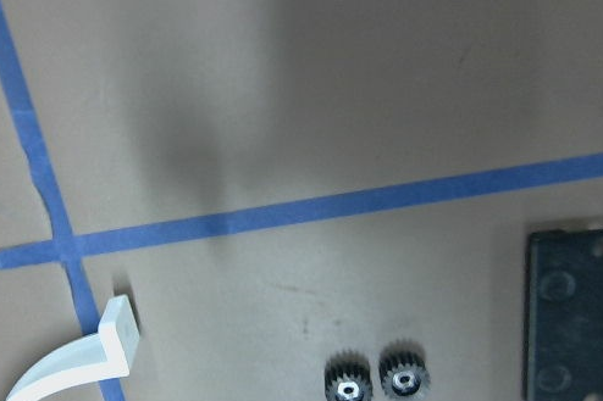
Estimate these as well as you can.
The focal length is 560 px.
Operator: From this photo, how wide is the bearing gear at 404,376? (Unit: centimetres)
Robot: My estimate is 2.2 centimetres.
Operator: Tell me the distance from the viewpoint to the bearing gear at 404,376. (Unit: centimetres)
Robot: Maybe 26.4 centimetres.
